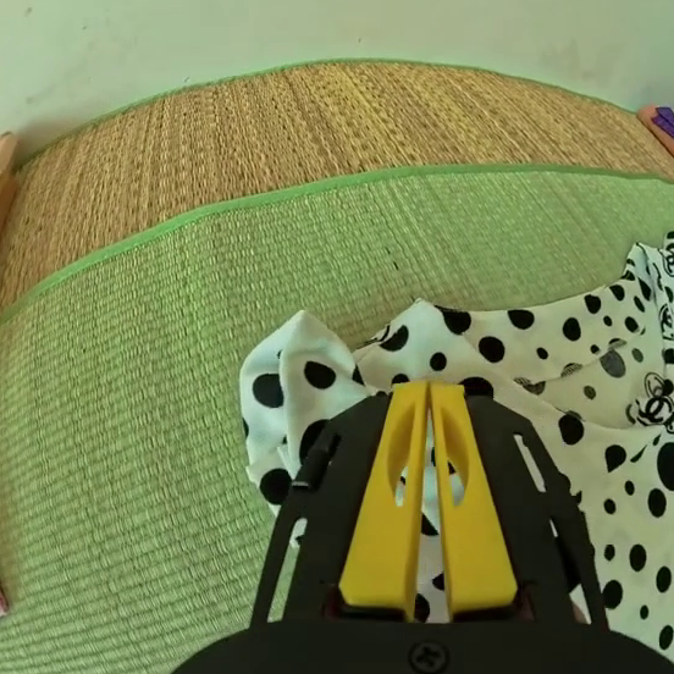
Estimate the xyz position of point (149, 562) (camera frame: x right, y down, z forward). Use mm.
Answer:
(-122, 123, 165)

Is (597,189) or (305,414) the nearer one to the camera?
(305,414)

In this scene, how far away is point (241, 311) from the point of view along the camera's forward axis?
0.239 m

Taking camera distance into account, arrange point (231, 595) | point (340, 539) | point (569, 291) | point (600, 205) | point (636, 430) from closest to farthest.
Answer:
point (340, 539), point (231, 595), point (636, 430), point (569, 291), point (600, 205)

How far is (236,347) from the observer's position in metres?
0.227

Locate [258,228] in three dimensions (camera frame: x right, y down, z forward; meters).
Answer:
(-0.066, -0.087, 0.277)

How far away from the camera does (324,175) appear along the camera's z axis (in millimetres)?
312

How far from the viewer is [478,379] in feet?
0.639

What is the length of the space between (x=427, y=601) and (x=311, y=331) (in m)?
0.153

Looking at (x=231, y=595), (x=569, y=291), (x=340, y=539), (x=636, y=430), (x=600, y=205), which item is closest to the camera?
(x=340, y=539)

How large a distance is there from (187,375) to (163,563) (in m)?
0.116

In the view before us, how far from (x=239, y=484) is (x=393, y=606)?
15.2cm

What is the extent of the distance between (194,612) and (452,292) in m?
0.271

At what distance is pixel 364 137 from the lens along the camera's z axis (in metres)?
0.344

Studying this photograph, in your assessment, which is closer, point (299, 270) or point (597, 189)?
point (299, 270)

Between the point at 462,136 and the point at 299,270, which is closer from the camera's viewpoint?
the point at 299,270

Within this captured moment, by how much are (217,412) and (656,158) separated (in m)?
0.851

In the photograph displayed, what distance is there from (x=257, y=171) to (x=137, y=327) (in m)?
0.179

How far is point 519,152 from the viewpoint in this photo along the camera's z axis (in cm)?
35.7

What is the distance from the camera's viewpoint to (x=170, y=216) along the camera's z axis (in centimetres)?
29.2

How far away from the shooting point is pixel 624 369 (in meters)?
0.217

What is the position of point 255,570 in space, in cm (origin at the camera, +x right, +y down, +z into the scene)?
(-5.3, 12.5, 16.2)

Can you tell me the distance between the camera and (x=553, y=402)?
203mm
